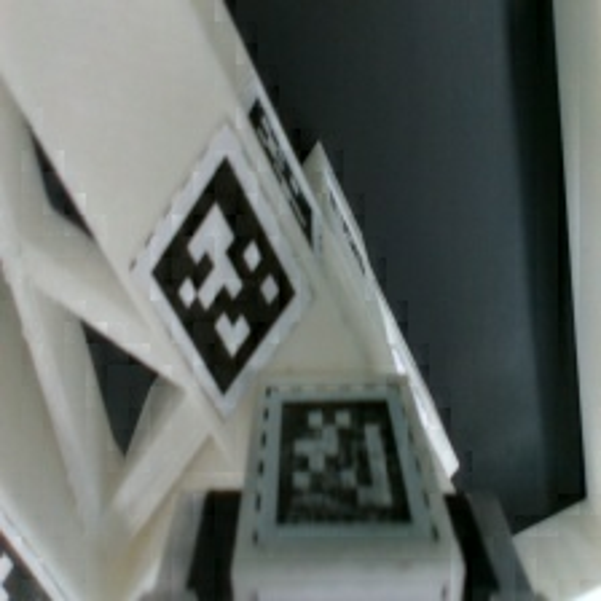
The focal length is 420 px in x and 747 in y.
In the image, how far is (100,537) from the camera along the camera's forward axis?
105 millimetres

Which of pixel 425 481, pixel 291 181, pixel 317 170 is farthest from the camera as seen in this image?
pixel 317 170

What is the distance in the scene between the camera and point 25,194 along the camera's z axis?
0.092 meters

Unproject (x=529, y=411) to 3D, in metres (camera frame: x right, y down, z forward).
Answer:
(0.107, 0.031, 0.202)

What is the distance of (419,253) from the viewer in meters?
0.185

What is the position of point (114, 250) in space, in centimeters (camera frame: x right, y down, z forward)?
(-3.6, -0.5, 8.1)

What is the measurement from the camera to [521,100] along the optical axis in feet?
0.562

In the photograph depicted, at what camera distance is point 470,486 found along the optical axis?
21.1cm

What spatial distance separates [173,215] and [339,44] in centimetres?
10.5

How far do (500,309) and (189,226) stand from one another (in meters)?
0.156

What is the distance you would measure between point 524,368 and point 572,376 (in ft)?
0.077

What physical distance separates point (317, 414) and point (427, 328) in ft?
0.423

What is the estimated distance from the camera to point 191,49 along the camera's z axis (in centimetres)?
7.4

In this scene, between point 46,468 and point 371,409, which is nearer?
point 371,409

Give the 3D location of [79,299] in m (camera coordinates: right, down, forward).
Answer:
(-0.049, 0.000, 0.092)

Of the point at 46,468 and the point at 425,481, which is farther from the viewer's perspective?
the point at 46,468

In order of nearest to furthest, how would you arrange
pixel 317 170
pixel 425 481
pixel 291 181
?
pixel 425 481 < pixel 291 181 < pixel 317 170

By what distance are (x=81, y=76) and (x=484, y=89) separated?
0.487ft

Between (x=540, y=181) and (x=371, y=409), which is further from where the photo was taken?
(x=540, y=181)

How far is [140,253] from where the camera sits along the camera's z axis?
8.2cm

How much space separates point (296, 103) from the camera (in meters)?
0.170

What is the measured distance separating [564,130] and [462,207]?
40mm

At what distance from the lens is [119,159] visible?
7.8cm
